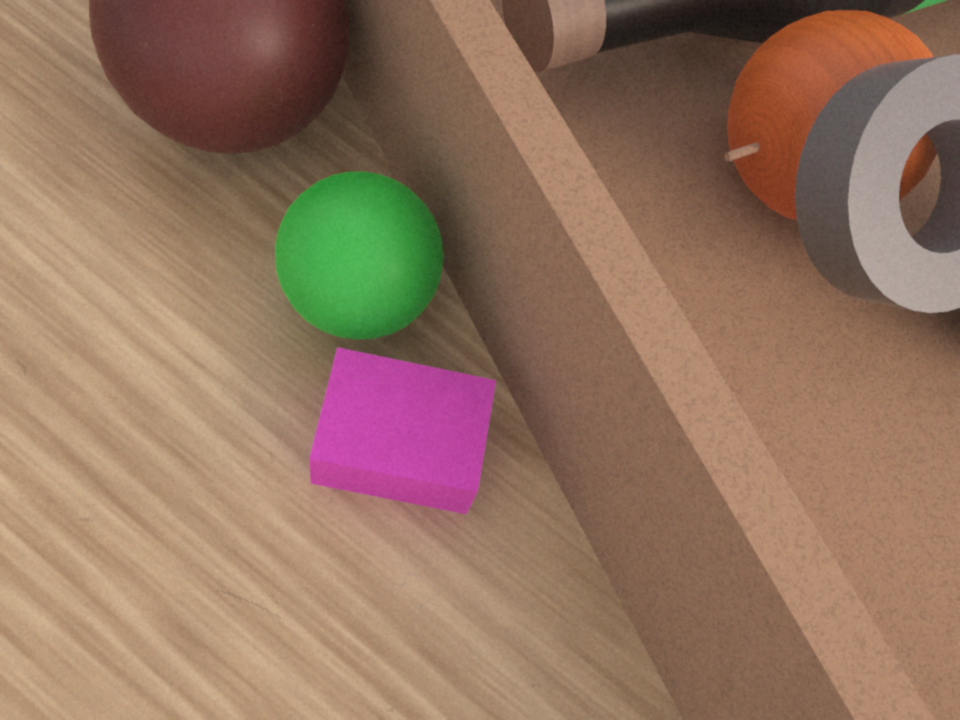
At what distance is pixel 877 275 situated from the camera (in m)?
0.225

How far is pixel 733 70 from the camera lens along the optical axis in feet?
1.027

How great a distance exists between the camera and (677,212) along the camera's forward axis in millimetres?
285

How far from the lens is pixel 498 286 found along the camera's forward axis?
234 millimetres

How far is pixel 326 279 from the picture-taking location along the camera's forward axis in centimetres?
22.2

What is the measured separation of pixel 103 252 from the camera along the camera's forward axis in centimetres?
25.4

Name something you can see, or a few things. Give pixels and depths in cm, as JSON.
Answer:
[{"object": "ball", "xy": [359, 255], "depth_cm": 22.0}]

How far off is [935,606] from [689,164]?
0.145 meters

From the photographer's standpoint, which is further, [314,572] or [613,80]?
[613,80]

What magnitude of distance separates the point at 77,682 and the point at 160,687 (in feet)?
0.059

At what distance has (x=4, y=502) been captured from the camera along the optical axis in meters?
0.223

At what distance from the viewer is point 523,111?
0.200m

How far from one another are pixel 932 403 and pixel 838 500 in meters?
0.046

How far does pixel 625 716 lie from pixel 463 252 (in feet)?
0.402

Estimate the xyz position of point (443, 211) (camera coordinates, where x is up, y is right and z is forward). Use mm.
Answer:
(40, -10, 251)

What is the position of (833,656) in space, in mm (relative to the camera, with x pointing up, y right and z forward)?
(-51, 60, 160)

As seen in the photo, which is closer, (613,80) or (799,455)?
(799,455)
